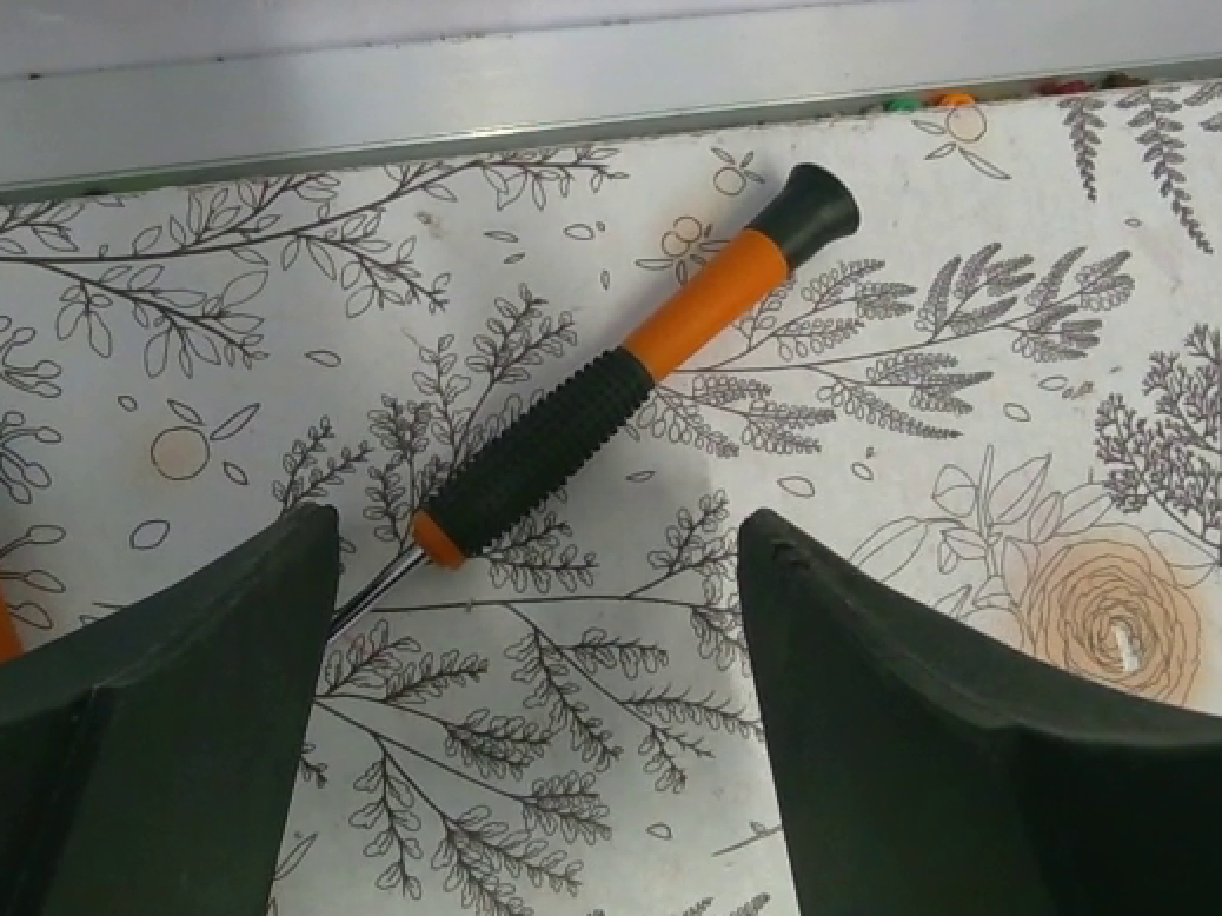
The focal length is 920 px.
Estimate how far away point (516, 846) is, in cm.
15.1
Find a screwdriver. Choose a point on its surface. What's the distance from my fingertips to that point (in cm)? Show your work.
Where the fingertips would meet: at (533, 523), depth: about 14.9 cm
Screwdriver: at (547, 443), depth: about 15.0 cm
Forward = object depth - fingertip depth = 15.0 - 14.9 = 0.1 cm
Right of the fingertips: about 0.2 cm
Down from the fingertips: about -1.3 cm
Straight-line distance = sqrt(forward^2 + right^2 + down^2) = sqrt(0.1^2 + 0.2^2 + (-1.3)^2) = 1.3 cm
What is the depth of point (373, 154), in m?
0.171
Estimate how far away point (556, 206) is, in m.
0.165
